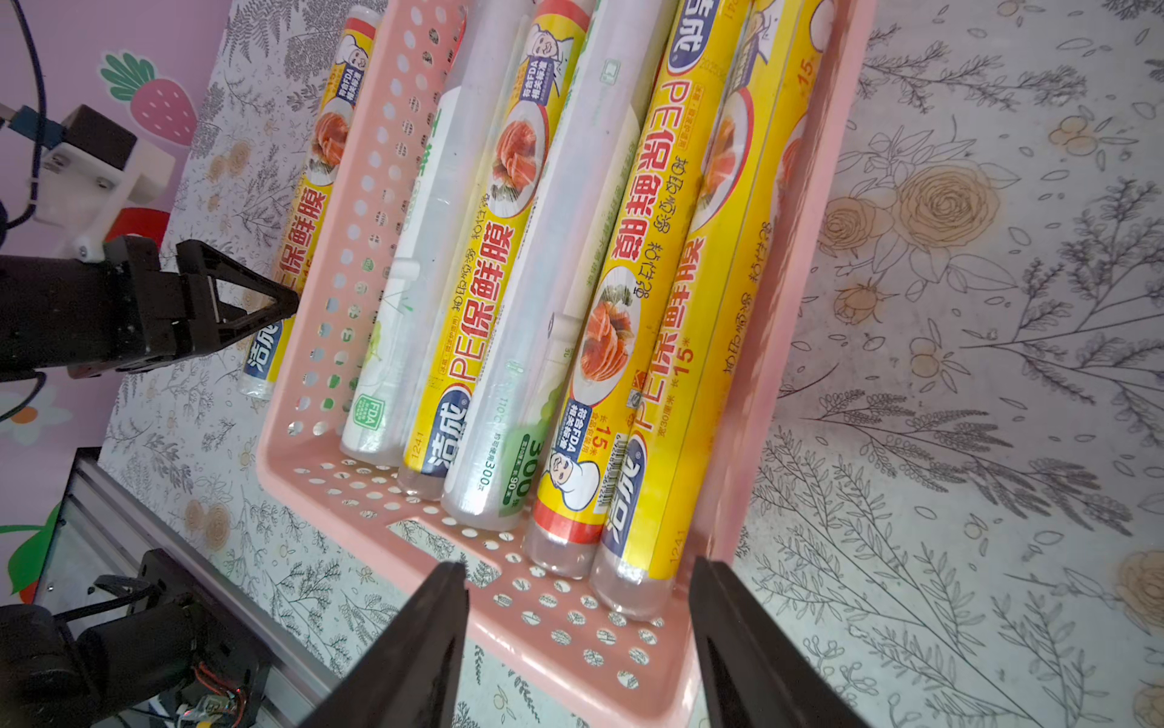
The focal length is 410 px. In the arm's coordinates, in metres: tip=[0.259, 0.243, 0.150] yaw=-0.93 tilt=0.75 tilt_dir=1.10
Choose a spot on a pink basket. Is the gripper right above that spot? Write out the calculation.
Pink basket: pixel (620, 671)
Going straight down, the gripper lands at: (662, 519)
Error right in the image: about -0.013 m
Error up in the image: about -0.051 m
Image right, in the arm's axes = (cos(yaw), sin(yaw)) = (cos(-0.93), sin(-0.93)) = (0.598, -0.802)
Image up, in the arm's axes = (-sin(yaw), cos(yaw)) = (0.802, 0.598)
Move = error right * image right + error up * image up = -0.013 * (0.598, -0.802) + (-0.051) * (0.802, 0.598) = (-0.049, -0.020) m
Goal = tip + move = (0.259, 0.243) + (-0.049, -0.020) = (0.210, 0.223) m
Distance to move = sqrt((-0.049)^2 + (-0.020)^2) = 0.053 m
Lined up (within 0.02 m)? 0.053 >= 0.02, so no
